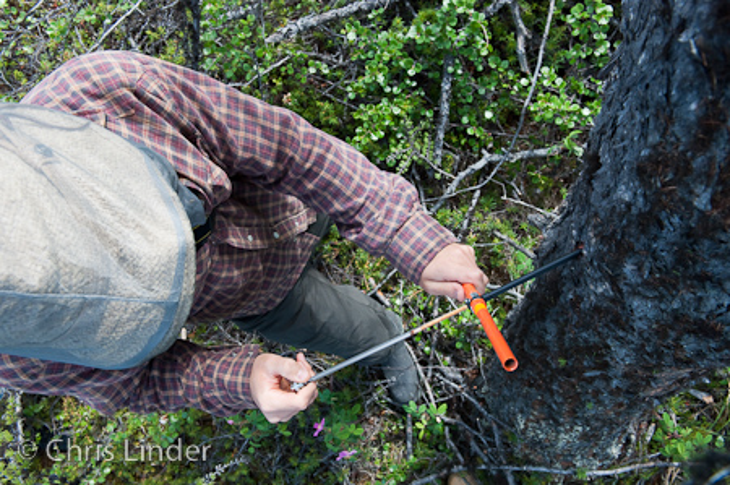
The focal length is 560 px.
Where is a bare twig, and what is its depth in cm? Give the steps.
Location: (484, 164)
Endpoints: (429, 210), (553, 148)
Size in pixels = √((553 - 429)² + (210 - 148)²) = 139 px
Actual size ≈ 35.9 cm
Depth = focal length × actual size / size in pixels = 560 × 35.9 / 139 = 144.6 cm
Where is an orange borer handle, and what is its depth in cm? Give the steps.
Location: (490, 328)
Endpoints: (466, 283), (513, 370)
Size in pixels = √((513 - 466)² + (370 - 283)²) = 99 px
Actual size ≈ 14.1 cm
Depth = focal length × actual size / size in pixels = 560 × 14.1 / 99 = 79.8 cm
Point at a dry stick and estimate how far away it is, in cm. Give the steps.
Location: (443, 107)
Endpoints: (437, 166), (450, 54)
Size in pixels = √((450 - 437)² + (166 - 54)²) = 113 px
Actual size ≈ 28.9 cm
Depth = focal length × actual size / size in pixels = 560 × 28.9 / 113 = 143.2 cm
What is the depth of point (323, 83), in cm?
160.8
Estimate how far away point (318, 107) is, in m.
1.557
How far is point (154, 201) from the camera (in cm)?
62.9
